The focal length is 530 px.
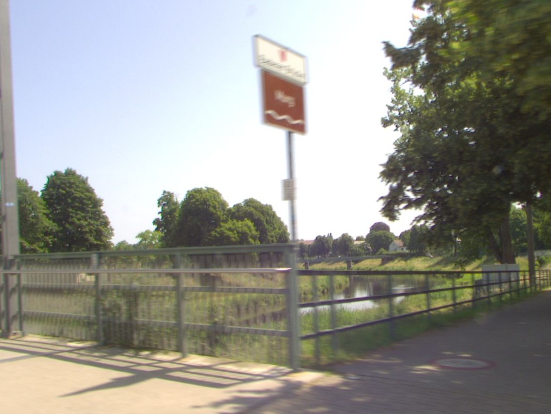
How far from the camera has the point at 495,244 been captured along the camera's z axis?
114 ft

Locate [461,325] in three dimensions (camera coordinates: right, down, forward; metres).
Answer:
(3.56, 2.18, 9.85)

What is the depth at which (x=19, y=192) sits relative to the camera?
29.8ft

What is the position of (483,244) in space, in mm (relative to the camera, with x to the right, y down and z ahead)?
(14656, 2526, 36484)

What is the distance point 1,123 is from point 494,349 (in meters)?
8.44

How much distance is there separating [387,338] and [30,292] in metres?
5.72

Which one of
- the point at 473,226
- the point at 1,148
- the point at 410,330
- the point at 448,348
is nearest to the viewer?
the point at 448,348

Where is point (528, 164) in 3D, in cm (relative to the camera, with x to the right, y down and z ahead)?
(553, -90, 1142)

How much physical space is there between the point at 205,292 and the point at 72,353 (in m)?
2.32

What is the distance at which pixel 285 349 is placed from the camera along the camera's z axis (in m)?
38.0

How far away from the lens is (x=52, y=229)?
80.9 metres

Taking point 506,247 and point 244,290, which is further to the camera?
point 506,247

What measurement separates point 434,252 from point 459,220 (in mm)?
1157

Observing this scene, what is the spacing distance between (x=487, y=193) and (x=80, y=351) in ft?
32.0

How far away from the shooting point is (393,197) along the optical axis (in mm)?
15015

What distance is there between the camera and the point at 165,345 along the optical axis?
258 inches

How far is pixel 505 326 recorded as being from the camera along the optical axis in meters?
9.66

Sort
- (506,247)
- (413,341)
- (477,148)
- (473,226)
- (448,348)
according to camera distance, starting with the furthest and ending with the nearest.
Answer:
1. (506,247)
2. (477,148)
3. (473,226)
4. (413,341)
5. (448,348)

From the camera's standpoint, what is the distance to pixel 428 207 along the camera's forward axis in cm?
1508

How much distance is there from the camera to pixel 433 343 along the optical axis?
24.3ft

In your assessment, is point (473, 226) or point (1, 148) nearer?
point (1, 148)

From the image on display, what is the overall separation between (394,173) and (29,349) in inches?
426

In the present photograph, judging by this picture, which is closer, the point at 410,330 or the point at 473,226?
the point at 410,330
